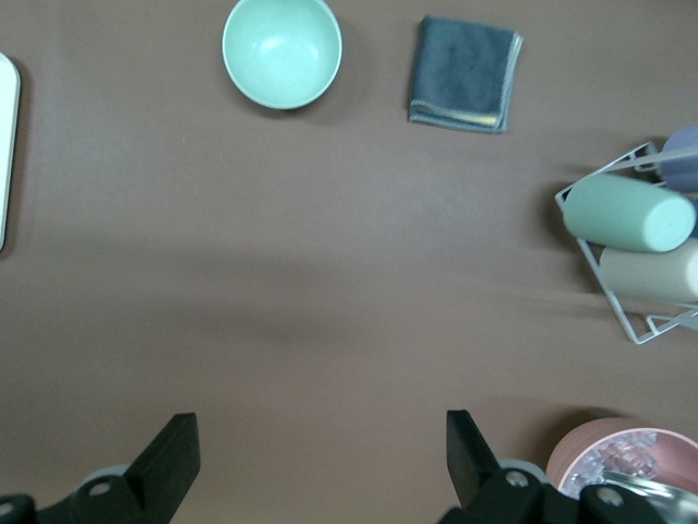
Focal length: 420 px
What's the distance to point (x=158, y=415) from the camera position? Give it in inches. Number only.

22.4

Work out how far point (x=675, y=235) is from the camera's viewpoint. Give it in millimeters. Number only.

393

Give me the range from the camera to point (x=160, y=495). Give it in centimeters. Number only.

11.9

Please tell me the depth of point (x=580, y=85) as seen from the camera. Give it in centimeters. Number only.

52.5

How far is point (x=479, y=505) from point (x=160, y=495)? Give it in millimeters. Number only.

87

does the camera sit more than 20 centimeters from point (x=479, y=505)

No

